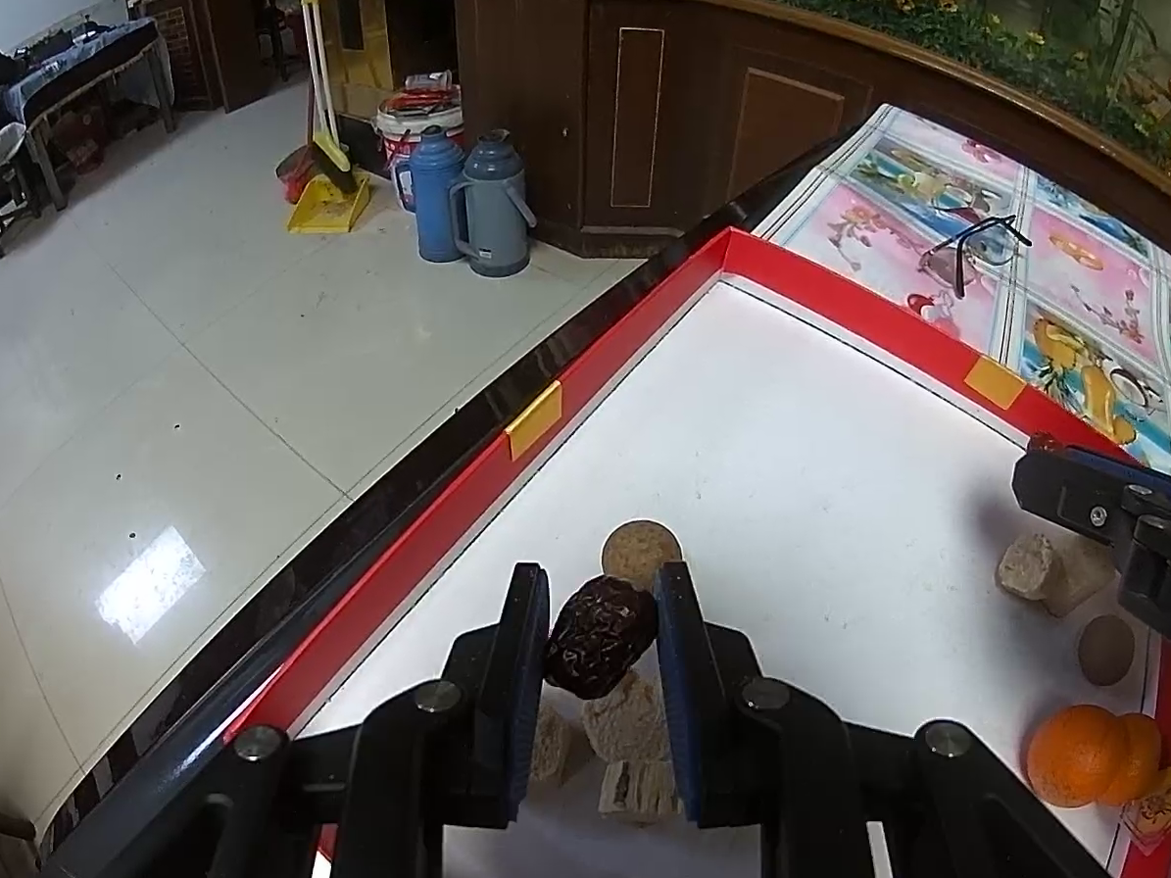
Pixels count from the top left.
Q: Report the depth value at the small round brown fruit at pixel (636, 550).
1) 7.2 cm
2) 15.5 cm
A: 2) 15.5 cm
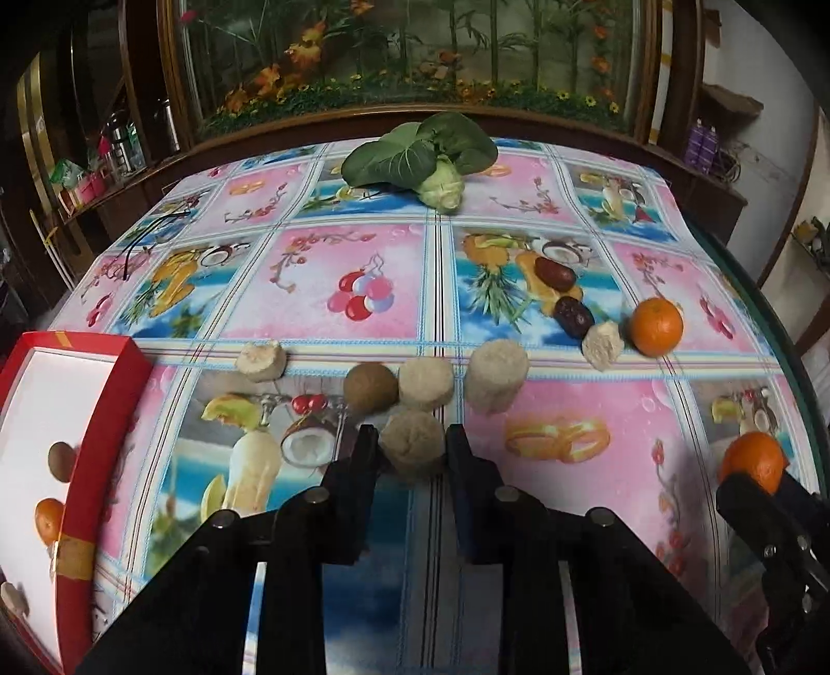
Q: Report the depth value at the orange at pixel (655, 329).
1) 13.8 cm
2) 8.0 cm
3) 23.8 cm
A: 1) 13.8 cm
